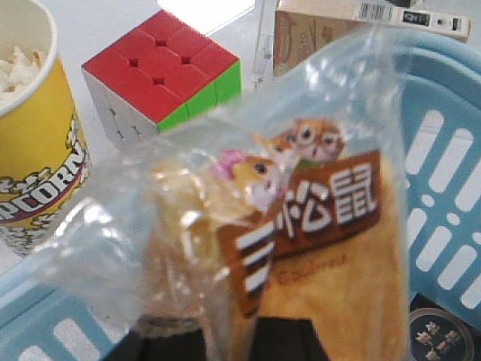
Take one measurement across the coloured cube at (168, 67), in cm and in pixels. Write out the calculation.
Physical size ≈ 11.0 cm
Edge pixels: (95, 103), (217, 44)
Size in pixels = √((217 − 95)² + (103 − 44)²) = 136 px
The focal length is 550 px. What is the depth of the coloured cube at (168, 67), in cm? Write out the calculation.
Distance = focal length × physical size / size in pixels = 550 × 11.0 / 136 = 44.5 cm
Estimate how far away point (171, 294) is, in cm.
10.6
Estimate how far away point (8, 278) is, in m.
0.23
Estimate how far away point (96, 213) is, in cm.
11.4
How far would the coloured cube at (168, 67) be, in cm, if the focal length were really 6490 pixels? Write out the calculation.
Distance = focal length × physical size / size in pixels = 6490 × 11.0 / 136 = 524.9 cm
